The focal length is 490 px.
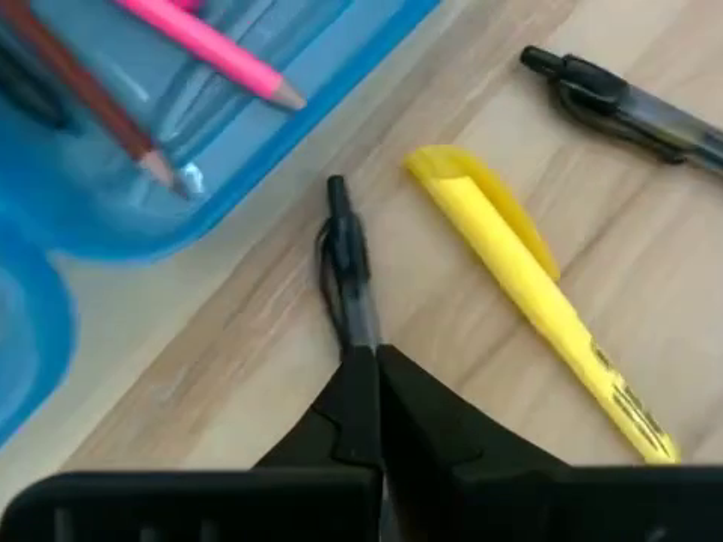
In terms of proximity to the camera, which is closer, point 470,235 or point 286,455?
point 286,455

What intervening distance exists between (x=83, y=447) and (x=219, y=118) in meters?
0.099

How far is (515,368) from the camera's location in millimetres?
142

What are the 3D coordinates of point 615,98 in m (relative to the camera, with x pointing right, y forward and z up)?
(0.067, 0.135, 0.046)

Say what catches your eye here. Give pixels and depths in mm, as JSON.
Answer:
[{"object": "yellow highlighter", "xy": [538, 286], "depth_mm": 133}, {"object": "black pen", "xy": [347, 271], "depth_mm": 127}]

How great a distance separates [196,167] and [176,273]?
29 mm

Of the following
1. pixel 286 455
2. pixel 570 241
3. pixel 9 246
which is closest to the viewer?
pixel 286 455

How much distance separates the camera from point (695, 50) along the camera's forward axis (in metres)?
0.143

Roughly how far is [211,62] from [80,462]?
0.379ft

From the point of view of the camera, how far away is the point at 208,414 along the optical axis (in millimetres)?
134

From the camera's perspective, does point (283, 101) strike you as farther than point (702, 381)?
No

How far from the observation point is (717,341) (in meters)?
0.147

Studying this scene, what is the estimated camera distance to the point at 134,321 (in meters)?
0.130

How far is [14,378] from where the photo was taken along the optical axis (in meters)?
0.123

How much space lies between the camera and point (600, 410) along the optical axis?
0.474ft

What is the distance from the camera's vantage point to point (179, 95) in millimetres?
126

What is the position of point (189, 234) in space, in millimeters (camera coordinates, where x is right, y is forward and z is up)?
(-46, 126, 10)

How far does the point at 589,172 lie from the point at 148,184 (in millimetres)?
121
